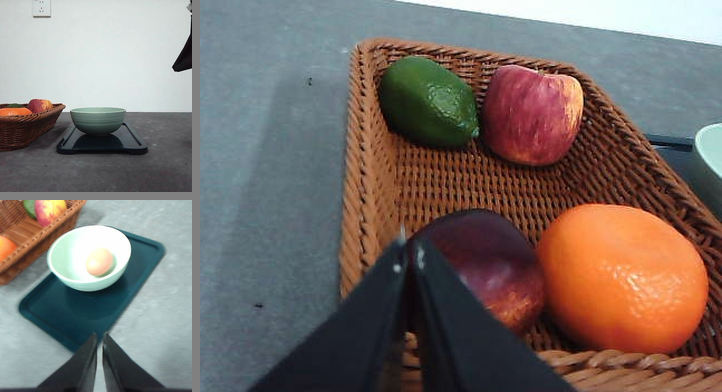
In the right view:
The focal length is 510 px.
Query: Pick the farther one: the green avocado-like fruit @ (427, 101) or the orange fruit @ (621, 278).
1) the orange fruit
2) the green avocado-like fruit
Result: 2
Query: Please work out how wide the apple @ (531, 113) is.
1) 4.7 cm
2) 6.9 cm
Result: 2
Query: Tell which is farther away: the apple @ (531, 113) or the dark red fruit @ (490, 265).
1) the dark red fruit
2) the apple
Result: 2
